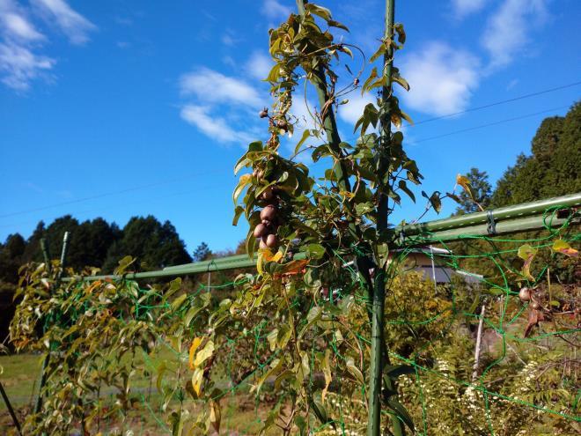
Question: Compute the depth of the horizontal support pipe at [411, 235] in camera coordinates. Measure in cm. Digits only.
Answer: 102.4

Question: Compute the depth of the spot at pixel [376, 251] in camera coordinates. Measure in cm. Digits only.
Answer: 100.0

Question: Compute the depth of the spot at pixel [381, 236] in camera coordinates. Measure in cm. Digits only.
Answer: 101.1

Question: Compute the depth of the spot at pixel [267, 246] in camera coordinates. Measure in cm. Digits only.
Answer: 104.3

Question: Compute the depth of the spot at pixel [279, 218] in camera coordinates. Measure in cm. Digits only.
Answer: 105.8

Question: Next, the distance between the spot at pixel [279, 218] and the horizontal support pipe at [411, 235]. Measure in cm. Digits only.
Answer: 24.4

